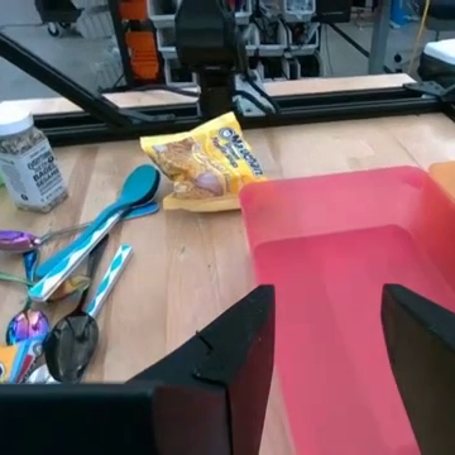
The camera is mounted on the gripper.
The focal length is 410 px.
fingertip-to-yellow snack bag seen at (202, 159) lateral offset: Left 0.104 m.
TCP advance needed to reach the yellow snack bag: 0.351 m.
